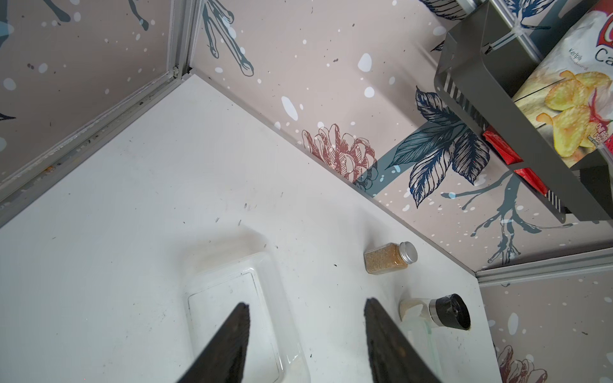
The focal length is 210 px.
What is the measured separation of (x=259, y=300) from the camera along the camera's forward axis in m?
0.37

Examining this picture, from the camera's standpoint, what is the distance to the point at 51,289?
25.1 cm

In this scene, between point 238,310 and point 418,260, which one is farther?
point 418,260

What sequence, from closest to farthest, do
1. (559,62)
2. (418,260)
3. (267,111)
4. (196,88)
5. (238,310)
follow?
(238,310) < (559,62) < (196,88) < (267,111) < (418,260)

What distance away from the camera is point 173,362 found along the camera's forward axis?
10.98 inches

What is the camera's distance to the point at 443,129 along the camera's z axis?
0.52m

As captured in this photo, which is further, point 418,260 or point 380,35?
point 418,260

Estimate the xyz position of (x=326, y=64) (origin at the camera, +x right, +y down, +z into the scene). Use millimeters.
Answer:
(47, -255, 476)

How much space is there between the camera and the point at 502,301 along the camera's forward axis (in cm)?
76.9

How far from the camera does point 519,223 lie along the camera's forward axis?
2.217ft

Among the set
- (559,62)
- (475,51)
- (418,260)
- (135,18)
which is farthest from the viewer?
(418,260)

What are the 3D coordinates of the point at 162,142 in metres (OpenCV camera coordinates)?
(-0.261, -0.076, 0.394)

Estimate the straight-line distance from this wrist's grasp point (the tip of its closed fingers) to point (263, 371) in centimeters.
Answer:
32.0

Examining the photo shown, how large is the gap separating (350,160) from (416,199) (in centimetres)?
25.5

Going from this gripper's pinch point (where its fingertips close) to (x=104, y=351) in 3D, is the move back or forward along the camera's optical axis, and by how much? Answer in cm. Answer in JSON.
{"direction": "forward", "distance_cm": 15.7}

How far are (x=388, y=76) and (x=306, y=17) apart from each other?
0.670 ft

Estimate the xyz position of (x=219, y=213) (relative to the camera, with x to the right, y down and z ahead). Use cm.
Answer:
(-15.7, 4.4, 39.4)

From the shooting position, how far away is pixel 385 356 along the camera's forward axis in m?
0.07

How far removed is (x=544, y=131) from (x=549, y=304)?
2.305ft

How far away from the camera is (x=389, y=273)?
566 mm

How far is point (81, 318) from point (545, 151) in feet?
2.13

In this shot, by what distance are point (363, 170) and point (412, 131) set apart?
0.553 feet

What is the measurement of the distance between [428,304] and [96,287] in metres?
0.59

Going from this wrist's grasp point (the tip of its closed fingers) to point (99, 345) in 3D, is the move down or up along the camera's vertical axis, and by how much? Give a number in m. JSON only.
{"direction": "down", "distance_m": 0.124}

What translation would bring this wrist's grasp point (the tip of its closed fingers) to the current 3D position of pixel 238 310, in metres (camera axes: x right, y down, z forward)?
(-0.027, -0.004, -0.009)

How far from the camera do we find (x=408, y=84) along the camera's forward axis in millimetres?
470

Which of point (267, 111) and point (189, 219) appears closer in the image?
point (189, 219)
